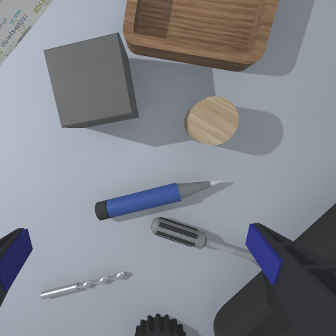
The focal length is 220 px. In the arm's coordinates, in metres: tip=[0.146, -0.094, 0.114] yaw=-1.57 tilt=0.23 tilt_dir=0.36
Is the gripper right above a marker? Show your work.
Marker: pixel (149, 199)
Where the gripper would land: (146, 185)
Error right in the picture ≈ 0.003 m
Error up in the picture ≈ -0.007 m
Picture right, in the arm's axes = (cos(yaw), sin(yaw)) = (cos(-1.57), sin(-1.57)) = (0.001, -1.000)
Picture up, in the arm's axes = (-sin(yaw), cos(yaw)) = (1.000, 0.001)
Move = error right × picture right + error up × picture up = 0.003 × (0.001, -1.000) + (-0.007) × (1.000, 0.001) = (-0.007, -0.003) m
Goal = tip + move = (0.146, -0.094) + (-0.007, -0.003) = (0.139, -0.097) m
Length of the move = √((-0.007)² + (-0.003)²) = 0.008 m
Lined up (within 0.02 m)? 0.008 < 0.02, so yes
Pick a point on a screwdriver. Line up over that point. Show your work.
Screwdriver: pixel (190, 237)
Where the gripper would land: (146, 185)
Error right in the picture ≈ 0.038 m
Error up in the picture ≈ -0.040 m
Picture right, in the arm's axes = (cos(yaw), sin(yaw)) = (cos(-1.57), sin(-1.57)) = (0.001, -1.000)
Picture up, in the arm's axes = (-sin(yaw), cos(yaw)) = (1.000, 0.001)
Move = error right × picture right + error up × picture up = 0.038 × (0.001, -1.000) + (-0.040) × (1.000, 0.001) = (-0.040, -0.038) m
Goal = tip + move = (0.146, -0.094) + (-0.040, -0.038) = (0.106, -0.132) m
Length of the move = √((-0.040)² + (-0.038)²) = 0.055 m
Lined up before moving (within 0.02 m)? 0.055 ≥ 0.02, so no
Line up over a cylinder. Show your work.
Cylinder: pixel (211, 120)
Where the gripper would land: (146, 185)
Error right in the picture ≈ 0.047 m
Error up in the picture ≈ 0.055 m
Picture right, in the arm's axes = (cos(yaw), sin(yaw)) = (cos(-1.57), sin(-1.57)) = (0.001, -1.000)
Picture up, in the arm's axes = (-sin(yaw), cos(yaw)) = (1.000, 0.001)
Move = error right × picture right + error up × picture up = 0.047 × (0.001, -1.000) + 0.055 × (1.000, 0.001) = (0.055, -0.047) m
Goal = tip + move = (0.146, -0.094) + (0.055, -0.047) = (0.201, -0.141) m
Length of the move = √(0.055² + (-0.047)²) = 0.072 m
Lined up before moving (within 0.02 m)? 0.072 ≥ 0.02, so no
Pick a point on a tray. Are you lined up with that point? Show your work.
Tray: pixel (316, 239)
Where the gripper would land: (146, 185)
Error right in the picture ≈ 0.138 m
Error up in the picture ≈ -0.040 m
Picture right, in the arm's axes = (cos(yaw), sin(yaw)) = (cos(-1.57), sin(-1.57)) = (0.001, -1.000)
Picture up, in the arm's axes = (-sin(yaw), cos(yaw)) = (1.000, 0.001)
Move = error right × picture right + error up × picture up = 0.138 × (0.001, -1.000) + (-0.040) × (1.000, 0.001) = (-0.040, -0.138) m
Goal = tip + move = (0.146, -0.094) + (-0.040, -0.138) = (0.106, -0.232) m
Length of the move = √((-0.040)² + (-0.138)²) = 0.144 m
Lined up (within 0.02 m)? 0.144 ≥ 0.02, so no
